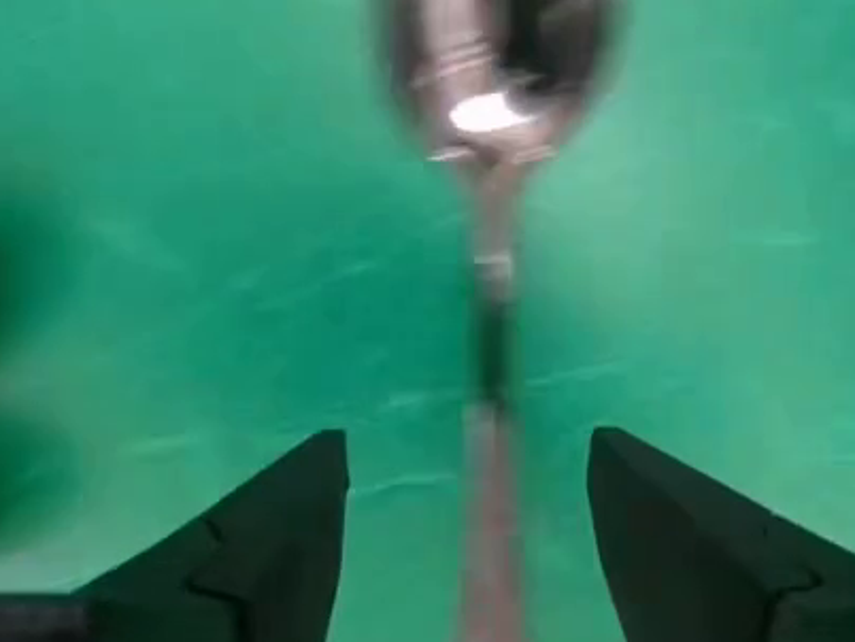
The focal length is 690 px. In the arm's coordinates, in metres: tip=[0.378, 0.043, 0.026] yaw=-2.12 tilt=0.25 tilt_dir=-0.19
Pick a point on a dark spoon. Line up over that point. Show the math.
Dark spoon: pixel (494, 211)
Spot straight below the gripper: (464, 414)
Offset right in the image ≈ 0.005 m
Offset up in the image ≈ 0.041 m
Image right, in the arm's axes = (cos(yaw), sin(yaw)) = (cos(-2.12), sin(-2.12)) = (-0.522, -0.853)
Image up, in the arm's axes = (-sin(yaw), cos(yaw)) = (0.853, -0.522)
Move = offset right × image right + offset up × image up = 0.005 × (-0.522, -0.853) + 0.041 × (0.853, -0.522) = (0.032, -0.026) m
New position = tip + move = (0.378, 0.043) + (0.032, -0.026) = (0.410, 0.017) m
Length of the move = √(0.032² + (-0.026)²) = 0.041 m
Lined up already (within 0.02 m)? 0.041 ≥ 0.02, so no
